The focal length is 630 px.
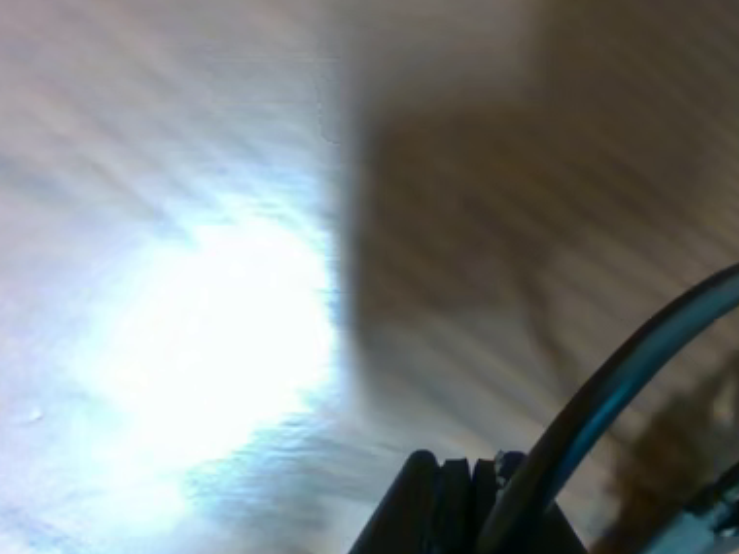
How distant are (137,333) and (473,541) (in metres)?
0.088

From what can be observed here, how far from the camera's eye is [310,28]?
4.65 inches

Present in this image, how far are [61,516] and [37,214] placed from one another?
67mm

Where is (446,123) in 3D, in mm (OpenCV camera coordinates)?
(15, -30, 121)

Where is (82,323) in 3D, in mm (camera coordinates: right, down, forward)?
(-57, 9, 138)

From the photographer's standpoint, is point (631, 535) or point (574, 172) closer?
point (574, 172)

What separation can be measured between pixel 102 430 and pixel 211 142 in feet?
0.218

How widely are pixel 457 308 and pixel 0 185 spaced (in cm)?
9.1

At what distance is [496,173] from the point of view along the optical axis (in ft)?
0.402

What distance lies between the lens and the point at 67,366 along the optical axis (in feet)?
0.462

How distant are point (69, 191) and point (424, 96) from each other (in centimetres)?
7.1

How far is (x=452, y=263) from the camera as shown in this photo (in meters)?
0.128

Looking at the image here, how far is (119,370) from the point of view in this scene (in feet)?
0.460

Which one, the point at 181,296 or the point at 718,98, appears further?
the point at 181,296

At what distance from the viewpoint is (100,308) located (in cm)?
13.7

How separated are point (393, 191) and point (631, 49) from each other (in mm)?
53

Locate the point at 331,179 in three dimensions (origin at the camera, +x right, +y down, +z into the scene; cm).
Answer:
(-0.7, -1.9, 12.6)

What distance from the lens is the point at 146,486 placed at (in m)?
0.147

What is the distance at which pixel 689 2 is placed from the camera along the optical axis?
0.363ft

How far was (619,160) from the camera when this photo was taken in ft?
0.392
